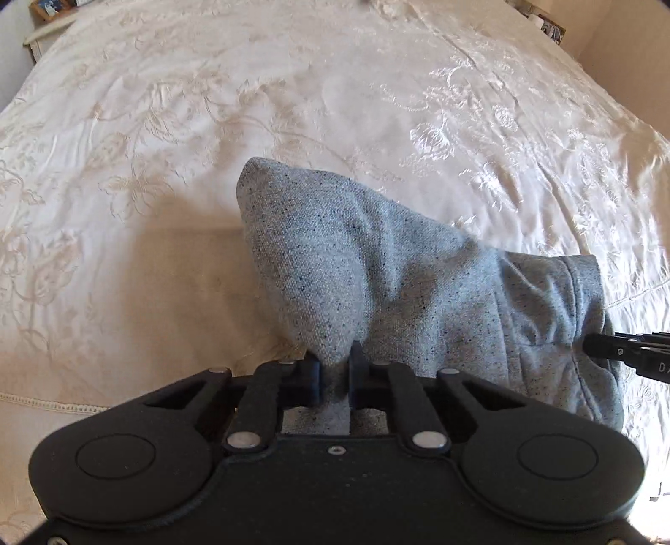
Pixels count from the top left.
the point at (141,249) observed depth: 19.7 cm
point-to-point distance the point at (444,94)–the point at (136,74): 41.2 cm
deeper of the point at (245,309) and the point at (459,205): the point at (459,205)
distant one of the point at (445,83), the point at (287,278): the point at (445,83)
